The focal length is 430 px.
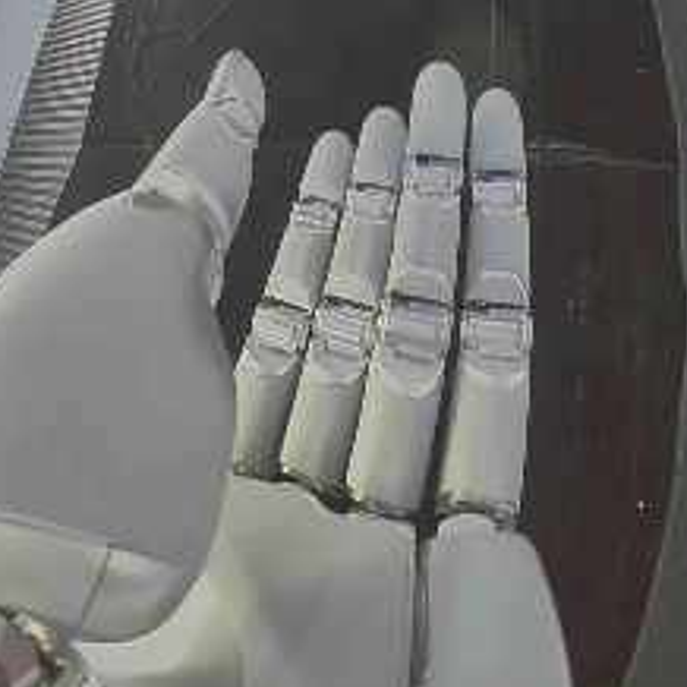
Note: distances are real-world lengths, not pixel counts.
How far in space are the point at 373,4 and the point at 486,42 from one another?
24.9 centimetres

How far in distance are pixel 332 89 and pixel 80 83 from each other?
912 millimetres

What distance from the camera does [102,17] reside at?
1075 mm

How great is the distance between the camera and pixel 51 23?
1156mm

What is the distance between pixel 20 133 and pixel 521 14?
1.63 m

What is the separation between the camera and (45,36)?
3.794ft

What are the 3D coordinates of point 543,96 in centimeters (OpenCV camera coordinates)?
(37.9, -32.0, 69.7)

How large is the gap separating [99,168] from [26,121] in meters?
0.58

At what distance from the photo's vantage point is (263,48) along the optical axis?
2.819 ft

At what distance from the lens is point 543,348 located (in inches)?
26.83

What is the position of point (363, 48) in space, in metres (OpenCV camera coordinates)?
(0.067, -0.467, 0.794)

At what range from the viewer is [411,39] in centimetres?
77.0

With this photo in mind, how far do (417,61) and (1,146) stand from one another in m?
1.57

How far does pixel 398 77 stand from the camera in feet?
2.53

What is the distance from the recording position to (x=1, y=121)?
4.029 feet

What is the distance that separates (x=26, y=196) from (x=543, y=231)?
1.49m

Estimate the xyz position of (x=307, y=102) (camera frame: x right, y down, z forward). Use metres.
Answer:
(-0.059, -0.392, 0.821)

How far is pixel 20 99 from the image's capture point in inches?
46.77
